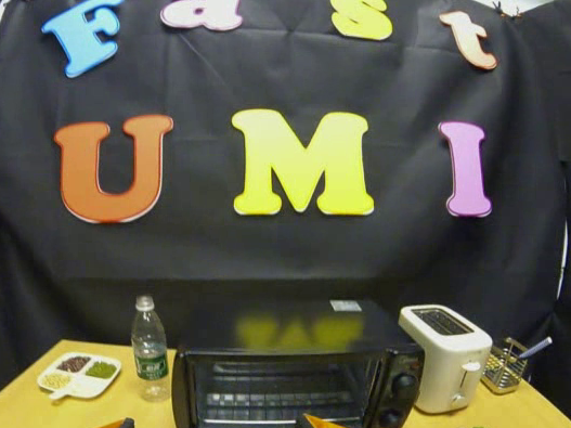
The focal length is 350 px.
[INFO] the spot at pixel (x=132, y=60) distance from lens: 802 millimeters
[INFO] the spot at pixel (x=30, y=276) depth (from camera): 715 millimeters
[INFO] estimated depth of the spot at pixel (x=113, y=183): 768 millimeters
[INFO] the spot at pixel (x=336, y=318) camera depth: 509 millimeters
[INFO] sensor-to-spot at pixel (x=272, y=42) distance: 862 millimeters
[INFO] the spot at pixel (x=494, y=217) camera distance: 873 millimeters
